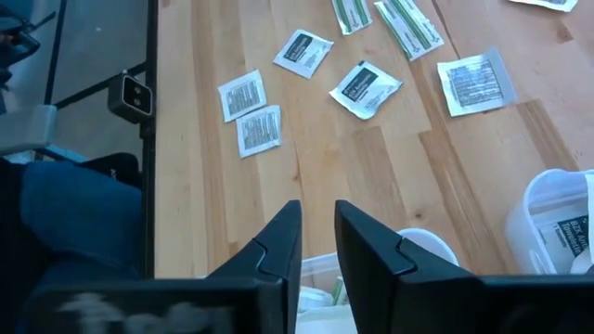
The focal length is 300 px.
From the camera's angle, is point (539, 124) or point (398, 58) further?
point (398, 58)

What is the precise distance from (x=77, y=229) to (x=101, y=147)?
129.8cm

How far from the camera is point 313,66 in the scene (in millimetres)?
340

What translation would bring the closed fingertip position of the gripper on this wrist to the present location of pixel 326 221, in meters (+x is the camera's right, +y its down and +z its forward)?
(0.018, 0.034, 0.175)

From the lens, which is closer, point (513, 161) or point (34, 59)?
point (513, 161)

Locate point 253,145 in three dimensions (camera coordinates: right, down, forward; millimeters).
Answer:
(-46, -22, 337)

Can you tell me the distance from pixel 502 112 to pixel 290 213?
252mm

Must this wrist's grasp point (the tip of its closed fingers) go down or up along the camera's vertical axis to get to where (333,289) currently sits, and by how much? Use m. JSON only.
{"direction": "down", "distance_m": 0.088}

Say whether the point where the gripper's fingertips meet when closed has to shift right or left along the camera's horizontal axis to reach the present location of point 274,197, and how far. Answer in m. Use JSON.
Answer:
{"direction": "left", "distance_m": 0.032}

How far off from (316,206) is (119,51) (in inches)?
81.81

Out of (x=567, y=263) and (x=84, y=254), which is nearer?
(x=567, y=263)

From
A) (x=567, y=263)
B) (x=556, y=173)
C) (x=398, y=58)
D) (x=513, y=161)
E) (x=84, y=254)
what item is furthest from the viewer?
(x=84, y=254)

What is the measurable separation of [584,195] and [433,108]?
12.6cm

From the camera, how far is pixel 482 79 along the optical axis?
0.272 m

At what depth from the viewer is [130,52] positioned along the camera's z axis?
182.8cm

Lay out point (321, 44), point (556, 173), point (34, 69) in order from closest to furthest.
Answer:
point (556, 173) < point (321, 44) < point (34, 69)

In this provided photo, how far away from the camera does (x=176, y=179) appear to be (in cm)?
36.1

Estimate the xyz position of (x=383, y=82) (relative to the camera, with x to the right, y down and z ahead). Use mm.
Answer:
(89, -83, 305)

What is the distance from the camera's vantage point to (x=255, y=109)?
0.351 m

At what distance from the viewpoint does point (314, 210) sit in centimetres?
29.1

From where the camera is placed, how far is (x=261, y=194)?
31.6cm

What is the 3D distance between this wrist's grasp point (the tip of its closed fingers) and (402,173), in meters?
0.185

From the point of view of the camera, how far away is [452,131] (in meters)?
0.269

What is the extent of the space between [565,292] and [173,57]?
47.9 cm

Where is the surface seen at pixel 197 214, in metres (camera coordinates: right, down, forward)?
(-0.109, 0.056, 0.336)

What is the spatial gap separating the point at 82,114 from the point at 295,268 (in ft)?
7.189

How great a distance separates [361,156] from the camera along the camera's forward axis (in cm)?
29.1
